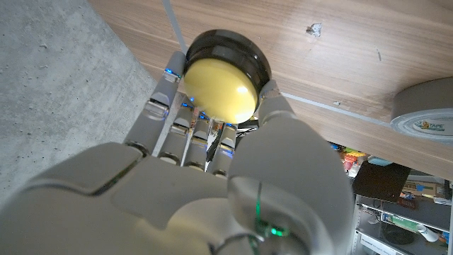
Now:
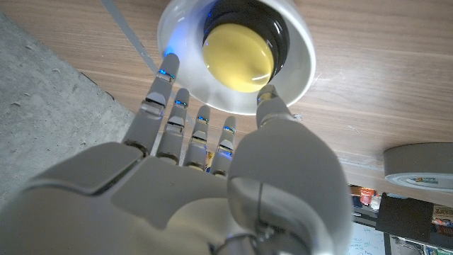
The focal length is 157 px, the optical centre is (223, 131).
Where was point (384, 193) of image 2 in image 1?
[365, 161]
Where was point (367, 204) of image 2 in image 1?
[346, 170]
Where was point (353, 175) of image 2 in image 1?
[347, 131]
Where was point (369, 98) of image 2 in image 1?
out of view
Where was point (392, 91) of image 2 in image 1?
out of view
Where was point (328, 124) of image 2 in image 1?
[349, 44]
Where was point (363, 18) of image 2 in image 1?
out of view
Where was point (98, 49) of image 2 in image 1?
out of view
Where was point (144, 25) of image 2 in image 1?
out of view
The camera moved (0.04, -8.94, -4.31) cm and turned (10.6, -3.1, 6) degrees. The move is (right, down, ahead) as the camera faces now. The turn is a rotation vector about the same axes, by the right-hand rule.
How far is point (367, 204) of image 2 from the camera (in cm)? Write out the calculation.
Same point in image 1: (346, 170)
Lens distortion: small, but non-square pixels can throw off triangulation
Depth by eye ≈ 97.8 cm
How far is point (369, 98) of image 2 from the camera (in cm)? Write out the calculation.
Same point in image 1: out of view, so can't triangulate
Depth by eye ≈ 21.7 cm
